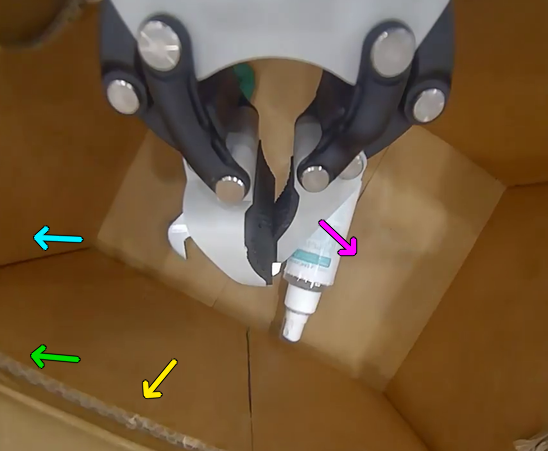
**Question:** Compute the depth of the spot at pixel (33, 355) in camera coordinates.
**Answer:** ~10.2 cm

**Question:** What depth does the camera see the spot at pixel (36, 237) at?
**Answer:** ~16.4 cm

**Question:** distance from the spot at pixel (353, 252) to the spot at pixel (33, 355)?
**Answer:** ~22.9 cm

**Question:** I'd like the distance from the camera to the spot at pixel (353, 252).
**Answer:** ~26.7 cm

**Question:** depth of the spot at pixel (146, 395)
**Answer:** ~11.3 cm

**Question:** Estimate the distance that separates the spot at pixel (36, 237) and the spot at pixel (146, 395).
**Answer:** ~11.4 cm

